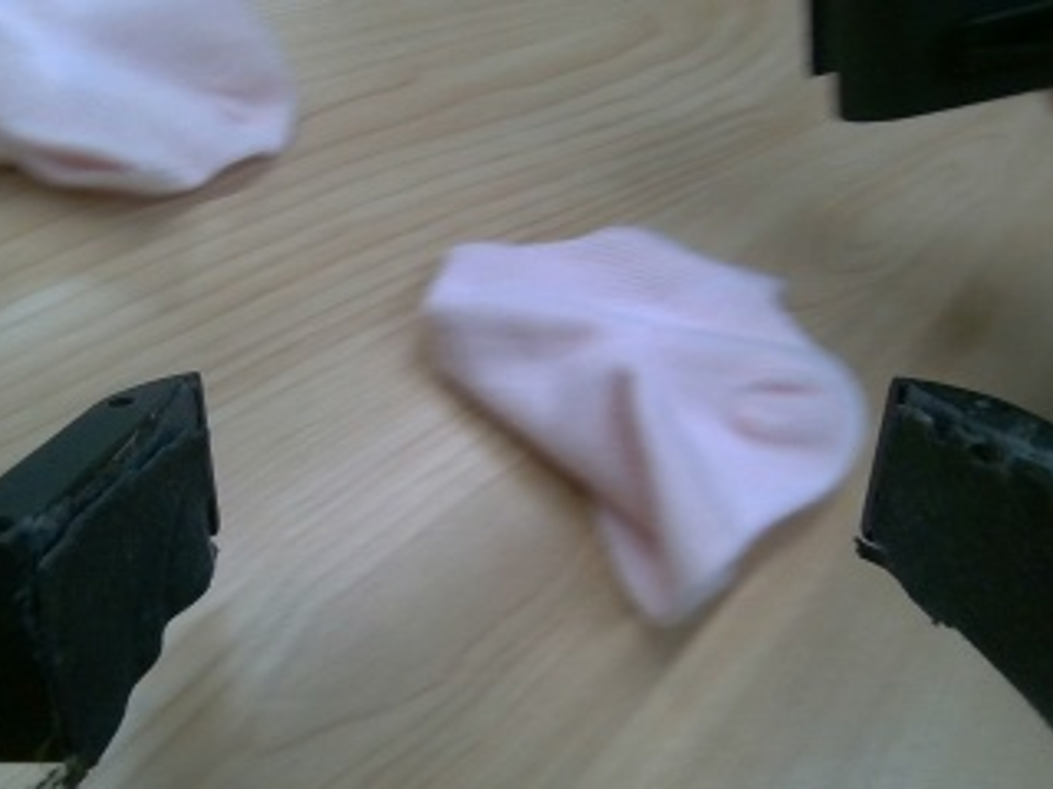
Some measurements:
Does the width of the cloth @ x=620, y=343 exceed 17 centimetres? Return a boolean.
false

